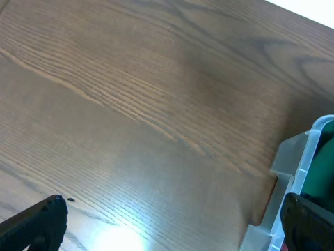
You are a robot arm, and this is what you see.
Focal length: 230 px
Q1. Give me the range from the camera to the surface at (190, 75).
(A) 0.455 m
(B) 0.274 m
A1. (A)

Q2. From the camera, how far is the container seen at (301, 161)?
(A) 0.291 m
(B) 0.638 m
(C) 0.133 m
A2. (A)

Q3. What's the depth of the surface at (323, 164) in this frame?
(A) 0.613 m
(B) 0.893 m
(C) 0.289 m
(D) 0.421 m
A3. (C)

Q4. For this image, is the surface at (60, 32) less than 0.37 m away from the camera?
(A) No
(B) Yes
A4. (A)

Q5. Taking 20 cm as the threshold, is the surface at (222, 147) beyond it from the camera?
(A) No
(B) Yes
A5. (B)

